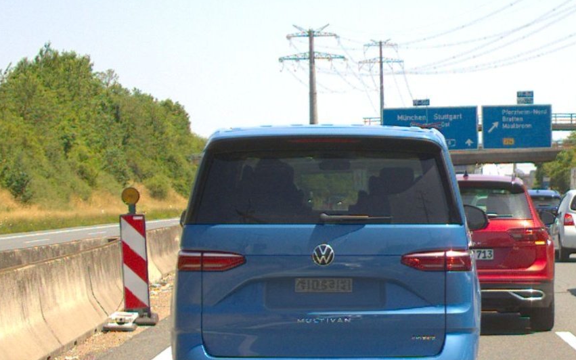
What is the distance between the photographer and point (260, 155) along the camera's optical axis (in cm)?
1393

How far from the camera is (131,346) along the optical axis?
21.5m

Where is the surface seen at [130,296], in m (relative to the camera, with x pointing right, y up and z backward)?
(-1.80, -1.33, -26.65)

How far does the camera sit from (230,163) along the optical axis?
1385cm

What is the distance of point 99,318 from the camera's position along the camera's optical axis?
22961 mm

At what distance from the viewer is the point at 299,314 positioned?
13591 mm

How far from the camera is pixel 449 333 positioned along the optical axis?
44.7ft

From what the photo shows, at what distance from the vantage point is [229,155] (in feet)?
45.9

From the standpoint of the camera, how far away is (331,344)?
1361 centimetres

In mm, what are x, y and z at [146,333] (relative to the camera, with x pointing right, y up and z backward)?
(-1423, -1538, -23472)

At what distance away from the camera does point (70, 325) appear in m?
20.8

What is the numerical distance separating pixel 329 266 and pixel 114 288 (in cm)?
1214

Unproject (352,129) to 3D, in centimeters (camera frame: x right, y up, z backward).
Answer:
(40, 31, -1424)
